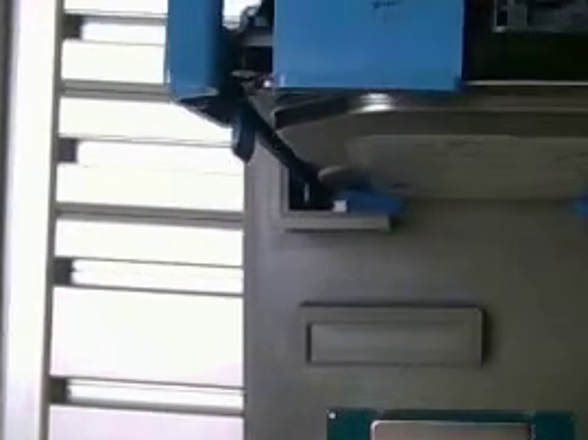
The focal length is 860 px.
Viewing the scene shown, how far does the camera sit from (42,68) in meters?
0.294

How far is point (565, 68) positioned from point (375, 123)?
0.102 feet

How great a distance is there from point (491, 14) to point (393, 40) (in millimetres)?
17

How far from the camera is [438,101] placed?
4.92 inches

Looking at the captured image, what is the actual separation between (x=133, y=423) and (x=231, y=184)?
8.6 cm

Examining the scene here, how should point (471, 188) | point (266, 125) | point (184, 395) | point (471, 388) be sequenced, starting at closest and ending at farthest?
point (266, 125)
point (471, 188)
point (471, 388)
point (184, 395)

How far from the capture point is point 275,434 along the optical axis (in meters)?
0.273

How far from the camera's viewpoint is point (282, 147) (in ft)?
0.589

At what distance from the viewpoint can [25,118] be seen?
29.5 centimetres

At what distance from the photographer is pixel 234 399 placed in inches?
11.15

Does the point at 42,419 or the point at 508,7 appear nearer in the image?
the point at 508,7

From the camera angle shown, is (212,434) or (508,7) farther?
(212,434)

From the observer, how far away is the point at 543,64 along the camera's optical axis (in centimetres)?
12.0

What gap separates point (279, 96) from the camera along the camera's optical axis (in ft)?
0.430

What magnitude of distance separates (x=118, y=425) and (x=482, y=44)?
0.688 ft

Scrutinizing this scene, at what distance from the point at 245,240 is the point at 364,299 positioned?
0.140 feet

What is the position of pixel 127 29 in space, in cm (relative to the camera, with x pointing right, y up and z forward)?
(-5.4, 6.2, 29.2)

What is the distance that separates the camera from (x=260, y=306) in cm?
27.6

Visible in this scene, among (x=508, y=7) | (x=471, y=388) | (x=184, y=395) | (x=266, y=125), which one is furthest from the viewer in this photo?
(x=184, y=395)

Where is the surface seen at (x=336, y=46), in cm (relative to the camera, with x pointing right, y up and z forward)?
(0.6, 2.3, 11.8)

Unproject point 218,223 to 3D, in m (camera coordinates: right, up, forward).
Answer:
(-0.024, -0.001, 0.285)

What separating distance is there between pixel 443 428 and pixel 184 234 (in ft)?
0.514

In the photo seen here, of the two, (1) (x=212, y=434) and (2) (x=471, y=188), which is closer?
(2) (x=471, y=188)
